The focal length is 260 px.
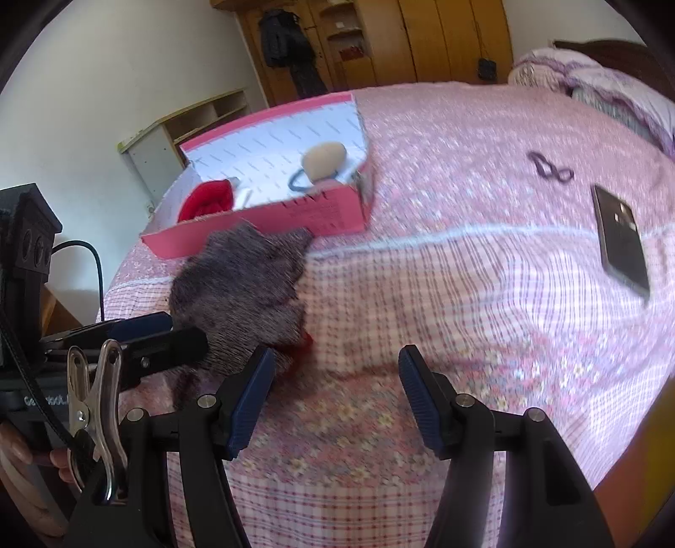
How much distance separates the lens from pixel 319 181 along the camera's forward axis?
273 mm

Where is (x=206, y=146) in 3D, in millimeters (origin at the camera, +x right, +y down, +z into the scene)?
(-198, -207, 315)

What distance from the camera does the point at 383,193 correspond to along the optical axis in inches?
9.66

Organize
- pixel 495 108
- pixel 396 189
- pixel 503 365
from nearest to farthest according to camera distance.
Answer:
pixel 503 365 < pixel 396 189 < pixel 495 108

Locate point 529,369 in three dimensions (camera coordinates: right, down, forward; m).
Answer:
(0.118, 0.053, 0.122)

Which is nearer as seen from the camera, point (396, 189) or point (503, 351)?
point (503, 351)

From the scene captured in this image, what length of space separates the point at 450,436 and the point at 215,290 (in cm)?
15.9

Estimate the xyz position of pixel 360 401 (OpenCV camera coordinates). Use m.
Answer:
(0.013, 0.068, 0.138)

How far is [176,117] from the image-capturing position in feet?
3.498

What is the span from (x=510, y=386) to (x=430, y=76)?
291.2cm

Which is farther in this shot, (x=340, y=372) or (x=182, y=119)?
(x=182, y=119)

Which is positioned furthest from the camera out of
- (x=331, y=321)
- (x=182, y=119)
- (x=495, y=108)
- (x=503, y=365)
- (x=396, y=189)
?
(x=182, y=119)

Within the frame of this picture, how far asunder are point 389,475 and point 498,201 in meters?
0.236

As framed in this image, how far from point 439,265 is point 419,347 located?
0.215ft

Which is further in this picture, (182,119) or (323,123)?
(182,119)

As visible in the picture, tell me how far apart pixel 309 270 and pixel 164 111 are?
2049mm

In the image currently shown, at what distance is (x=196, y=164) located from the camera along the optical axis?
34.1 centimetres

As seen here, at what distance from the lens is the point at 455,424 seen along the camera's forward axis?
66mm

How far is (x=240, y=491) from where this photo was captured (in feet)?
0.359

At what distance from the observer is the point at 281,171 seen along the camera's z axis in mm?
332

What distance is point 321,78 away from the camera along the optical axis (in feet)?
8.133

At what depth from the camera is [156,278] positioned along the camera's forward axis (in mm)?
269

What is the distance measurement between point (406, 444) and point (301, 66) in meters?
3.570
